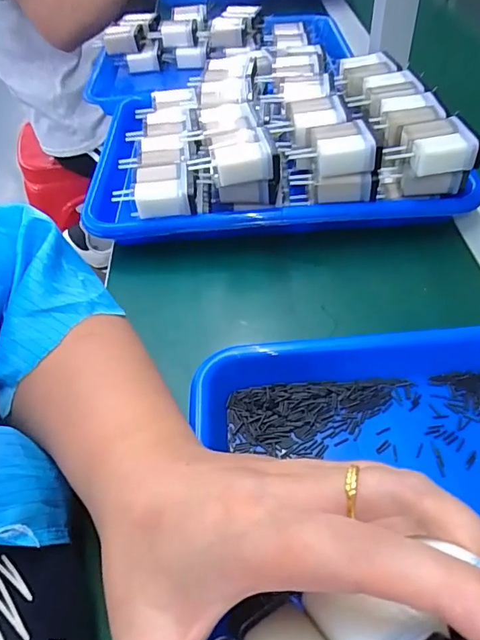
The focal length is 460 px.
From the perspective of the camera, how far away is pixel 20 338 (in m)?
0.239

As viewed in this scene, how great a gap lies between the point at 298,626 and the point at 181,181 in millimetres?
322

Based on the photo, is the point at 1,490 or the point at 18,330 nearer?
the point at 1,490

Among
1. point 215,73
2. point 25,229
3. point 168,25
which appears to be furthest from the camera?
point 168,25

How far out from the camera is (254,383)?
0.955 feet

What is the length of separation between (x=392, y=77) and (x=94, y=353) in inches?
14.46

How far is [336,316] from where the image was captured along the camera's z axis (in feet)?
1.136

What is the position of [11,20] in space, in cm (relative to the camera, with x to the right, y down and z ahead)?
(-39.9, -52.2, 85.6)

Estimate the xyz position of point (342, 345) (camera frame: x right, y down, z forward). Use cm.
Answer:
(6.3, 1.6, 28.2)

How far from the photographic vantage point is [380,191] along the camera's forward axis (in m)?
0.401

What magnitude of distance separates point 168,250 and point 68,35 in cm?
71.3

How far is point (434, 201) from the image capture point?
36.4 cm

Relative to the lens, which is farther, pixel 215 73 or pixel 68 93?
pixel 68 93

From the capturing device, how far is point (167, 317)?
356 millimetres

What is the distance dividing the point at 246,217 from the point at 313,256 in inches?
2.49

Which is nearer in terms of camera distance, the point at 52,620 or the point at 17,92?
the point at 52,620

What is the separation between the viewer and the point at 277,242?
0.397 metres

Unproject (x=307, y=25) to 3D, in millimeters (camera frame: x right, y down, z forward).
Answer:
(103, -442, 718)

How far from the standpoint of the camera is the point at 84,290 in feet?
0.899

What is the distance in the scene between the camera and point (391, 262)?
1.227 ft

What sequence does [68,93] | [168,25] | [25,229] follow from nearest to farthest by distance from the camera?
[25,229] < [168,25] < [68,93]

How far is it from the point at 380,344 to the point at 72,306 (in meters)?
0.181

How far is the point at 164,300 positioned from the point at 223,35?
0.460 m
